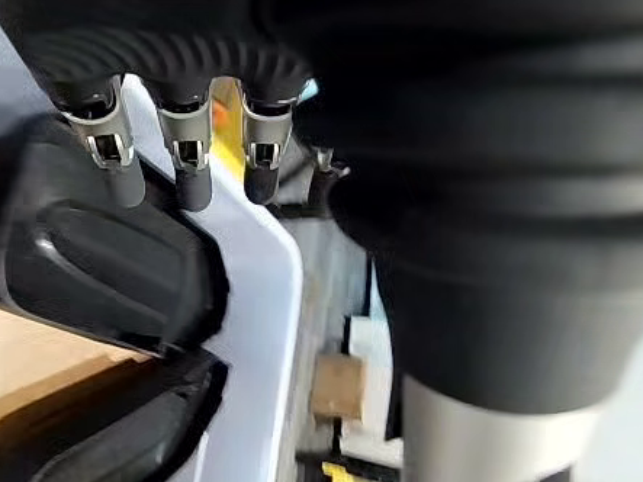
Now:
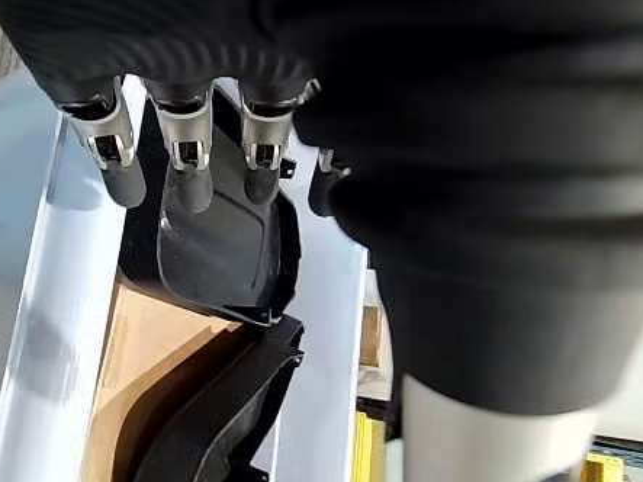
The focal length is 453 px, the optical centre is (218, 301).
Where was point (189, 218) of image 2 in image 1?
[79, 241]
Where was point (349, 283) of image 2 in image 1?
[280, 322]
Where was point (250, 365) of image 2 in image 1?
[131, 394]
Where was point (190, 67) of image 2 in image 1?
on the gripper
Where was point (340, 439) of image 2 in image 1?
out of view
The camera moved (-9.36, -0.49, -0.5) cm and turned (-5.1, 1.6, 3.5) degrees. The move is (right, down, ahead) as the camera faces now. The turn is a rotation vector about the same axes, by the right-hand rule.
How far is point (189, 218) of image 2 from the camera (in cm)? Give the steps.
Match in image 1: (79, 241)
Lens distortion: small
Without the rotation = (79, 241) rotated by (5.1, -1.6, -3.5) degrees = (58, 208)
Parallax in x = 58 − 189 = -131 px
Pixels from centre = 58 − 218 = -160 px
Depth = (focal length × move right − pixels from centre × move ahead) / parallax = (453 × (-9.36) − (-160) × (-0.5)) / (-131) = (-4240.08 − 80) / (-131) = -4320.08 / (-131) = 33.0 cm
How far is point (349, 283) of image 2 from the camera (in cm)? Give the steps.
Match in image 1: (280, 322)
Lens distortion: small
Without the rotation = (280, 322) rotated by (5.1, -1.6, -3.5) degrees = (267, 278)
Parallax in x = 267 − 349 = -82 px
Pixels from centre = 267 − 218 = 49 px
Depth = (focal length × move right − pixels from centre × move ahead) / parallax = (453 × (-9.36) − 49 × (-0.5)) / (-82) = (-4240.08 − (-24.5)) / (-82) = -4215.58 / (-82) = 51.4 cm
